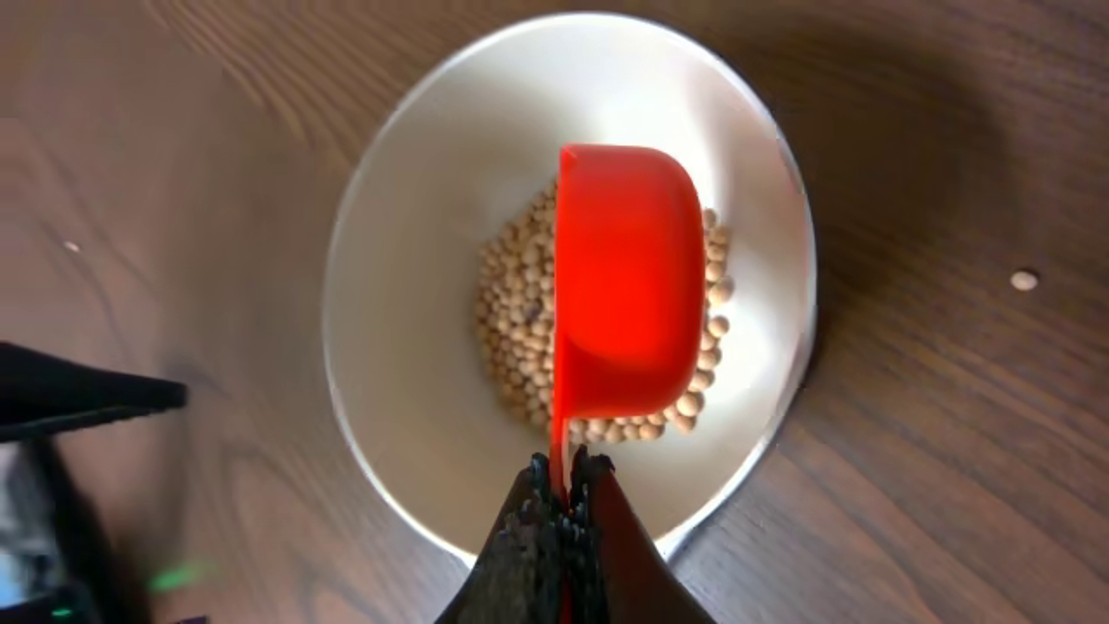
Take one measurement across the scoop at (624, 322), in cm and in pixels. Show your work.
Actual size ≈ 2.6 cm
Opposite edges: (556, 321), (700, 324)
Size in the image = sqrt((700 - 556)^2 + (324 - 321)^2) = 144 px
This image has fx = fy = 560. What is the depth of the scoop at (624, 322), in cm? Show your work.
Distance from the camera = focal length * actual size / size in the image = 560 * 2.6 / 144 = 10.1 cm
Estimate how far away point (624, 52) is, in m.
0.168
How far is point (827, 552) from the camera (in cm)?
21.1
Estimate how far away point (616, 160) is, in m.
0.106
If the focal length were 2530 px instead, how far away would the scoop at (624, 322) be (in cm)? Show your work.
Distance from the camera = focal length * actual size / size in the image = 2530 * 2.6 / 144 = 45.7 cm
